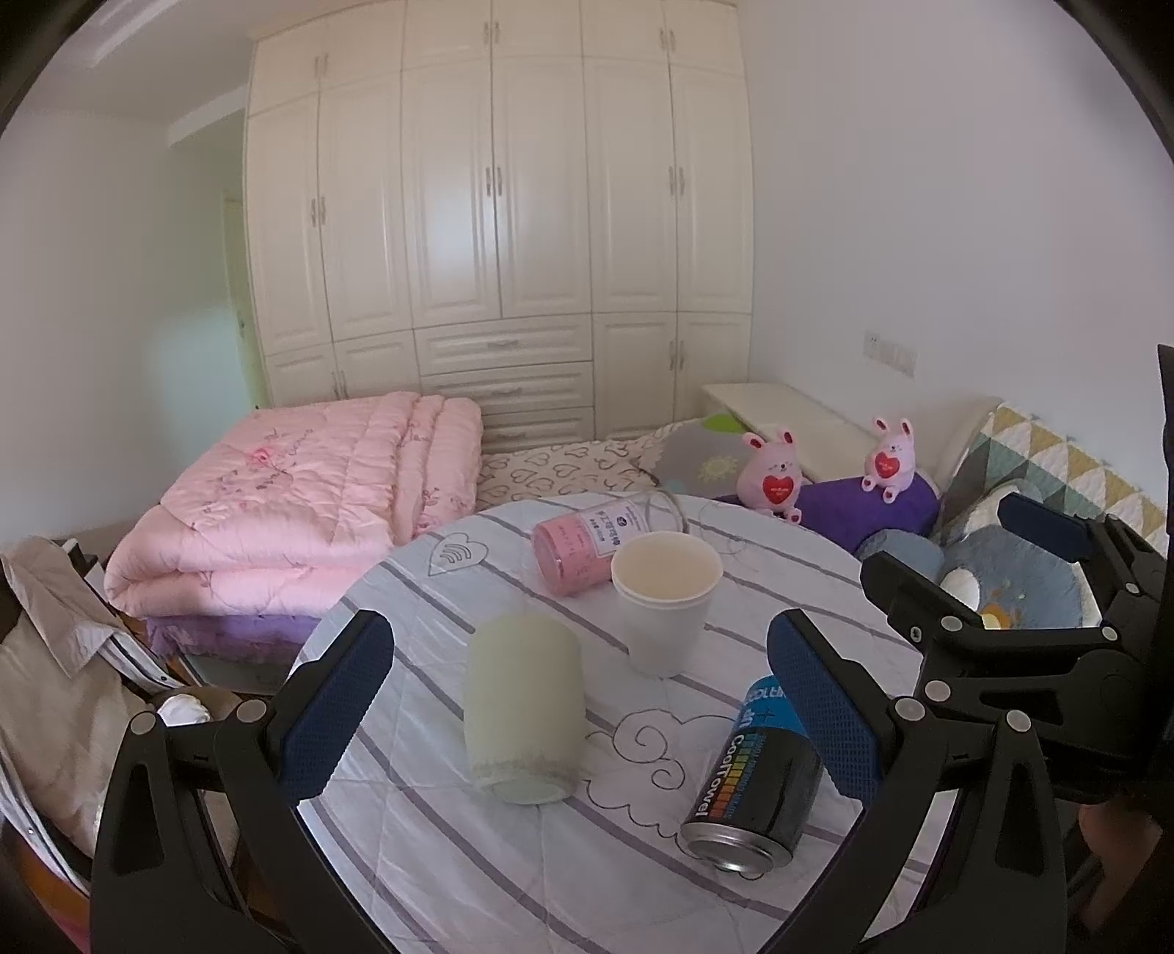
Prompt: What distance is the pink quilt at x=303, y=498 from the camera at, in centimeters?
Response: 86.3 centimeters.

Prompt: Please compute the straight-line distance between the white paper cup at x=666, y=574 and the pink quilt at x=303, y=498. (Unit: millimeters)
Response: About 881 millimeters, straight-line.

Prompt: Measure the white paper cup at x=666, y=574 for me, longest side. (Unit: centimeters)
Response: around 9.9 centimeters

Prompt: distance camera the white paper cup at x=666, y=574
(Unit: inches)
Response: 10.9 inches, roughly.

